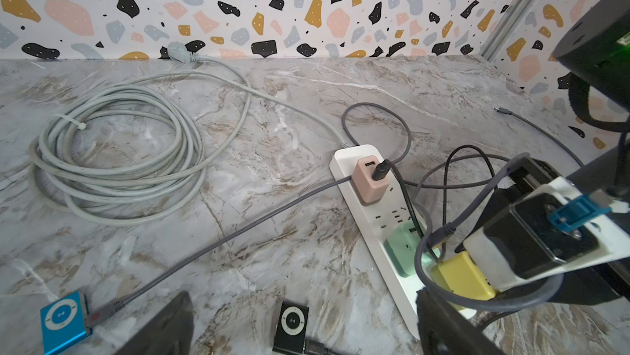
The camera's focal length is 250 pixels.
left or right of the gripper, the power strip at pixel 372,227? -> right
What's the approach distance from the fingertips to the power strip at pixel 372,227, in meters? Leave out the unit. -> 0.170
